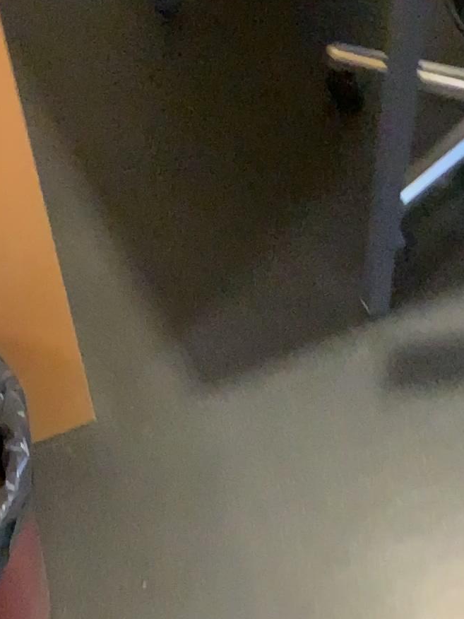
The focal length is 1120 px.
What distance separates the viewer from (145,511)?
54.5 inches

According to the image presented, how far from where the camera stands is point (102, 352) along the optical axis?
1.54 meters

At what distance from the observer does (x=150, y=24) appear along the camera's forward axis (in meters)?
1.98

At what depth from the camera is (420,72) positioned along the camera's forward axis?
5.67ft

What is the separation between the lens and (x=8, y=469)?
1057 mm

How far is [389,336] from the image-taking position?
1.54m

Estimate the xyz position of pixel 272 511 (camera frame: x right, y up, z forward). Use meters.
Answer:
(0.05, -0.25, 1.38)

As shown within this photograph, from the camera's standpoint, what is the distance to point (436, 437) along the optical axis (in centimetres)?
143

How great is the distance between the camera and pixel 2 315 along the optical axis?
126cm

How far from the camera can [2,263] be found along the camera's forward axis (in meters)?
1.20
